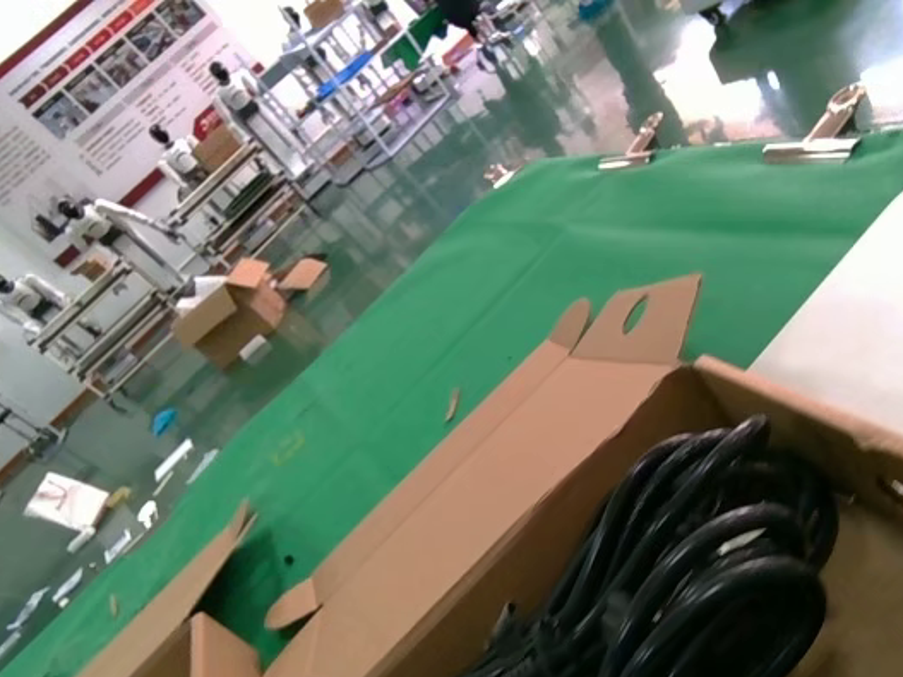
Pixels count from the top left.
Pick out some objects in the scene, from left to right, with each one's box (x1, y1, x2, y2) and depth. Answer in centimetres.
1. brown cardboard box: [72, 259, 110, 283]; 615.8 cm
2. brown cardboard box: [171, 259, 286, 368]; 404.2 cm
3. brown cardboard box: [194, 125, 242, 173]; 626.8 cm
4. green cloth: [382, 7, 446, 72]; 610.2 cm
5. metal binder clip: [483, 163, 517, 189]; 86.3 cm
6. metal binder clip: [598, 111, 663, 170]; 62.5 cm
7. metal binder clip: [762, 82, 865, 163]; 44.4 cm

